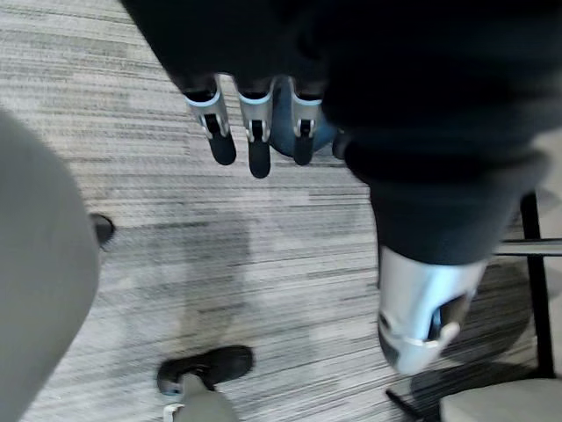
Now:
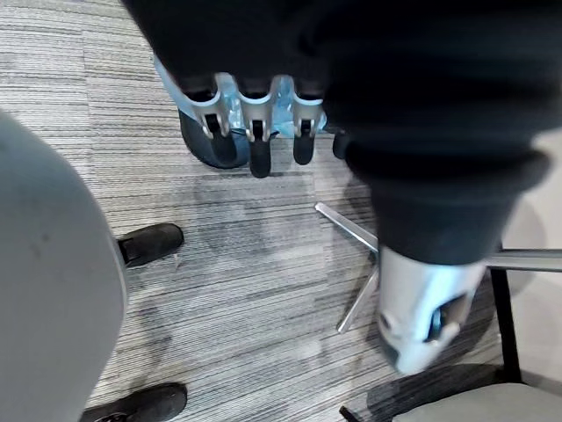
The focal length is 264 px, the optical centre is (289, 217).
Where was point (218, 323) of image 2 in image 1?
[282, 296]
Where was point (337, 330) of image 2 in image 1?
hidden
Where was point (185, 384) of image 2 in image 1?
[253, 348]
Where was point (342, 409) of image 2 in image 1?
[388, 391]
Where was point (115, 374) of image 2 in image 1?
[196, 331]
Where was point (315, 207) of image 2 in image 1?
hidden
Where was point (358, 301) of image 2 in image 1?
hidden
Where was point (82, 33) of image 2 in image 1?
hidden
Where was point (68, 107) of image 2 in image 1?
[171, 94]
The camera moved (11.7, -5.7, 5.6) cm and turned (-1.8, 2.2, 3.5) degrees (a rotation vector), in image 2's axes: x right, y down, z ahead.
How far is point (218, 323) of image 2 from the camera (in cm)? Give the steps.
Same point in image 1: (282, 296)
Lens distortion: small
Corrected for the turn = (282, 296) rotated by (1.8, -2.2, -3.5) degrees = (277, 288)
Shift in x = 277 - 218 = 59 px
Pixels from centre = 277 - 289 = -12 px
Depth = (focal length × move right - pixels from centre × move ahead) / shift = (264 × 11.7 - (-12) × 5.6) / 59 = (3088.8 - (-67.2)) / 59 = 3156 / 59 = 53.5 cm
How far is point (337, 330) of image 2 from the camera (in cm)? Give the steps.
Same point in image 1: hidden, so can't triangulate
Depth by eye ≈ 63.7 cm
